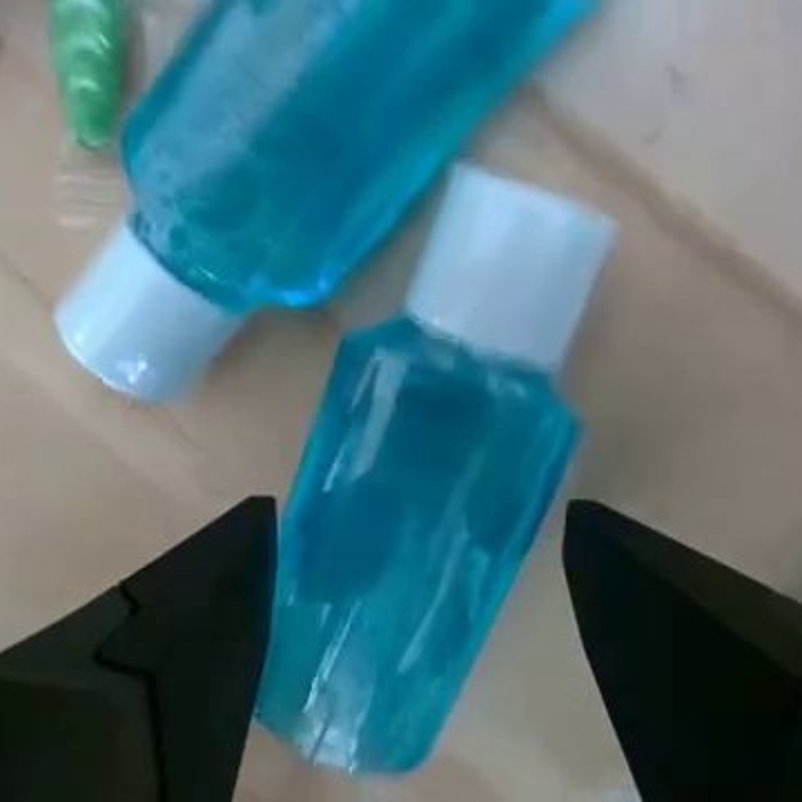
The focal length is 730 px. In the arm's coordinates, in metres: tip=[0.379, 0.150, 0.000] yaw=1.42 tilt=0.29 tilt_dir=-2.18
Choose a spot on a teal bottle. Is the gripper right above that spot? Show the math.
Teal bottle: at (408, 524)
Spot straight below the gripper: (422, 526)
Error right in the picture ≈ 0.000 m
Error up in the picture ≈ 0.003 m
Picture right, in the arm's axes = (cos(yaw), sin(yaw)) = (cos(1.42), sin(1.42)) = (0.150, 0.989)
Picture up, in the arm's axes = (-sin(yaw), cos(yaw)) = (-0.989, 0.150)
Move = error right × picture right + error up × picture up = 0.000 × (0.150, 0.989) + 0.003 × (-0.989, 0.150) = (-0.003, 0.000) m
New position = tip + move = (0.379, 0.150) + (-0.003, 0.000) = (0.376, 0.150) m
Distance to move = √((-0.003)² + 0.000²) = 0.003 m
Lined up (within 0.02 m)? 0.003 < 0.02, so yes
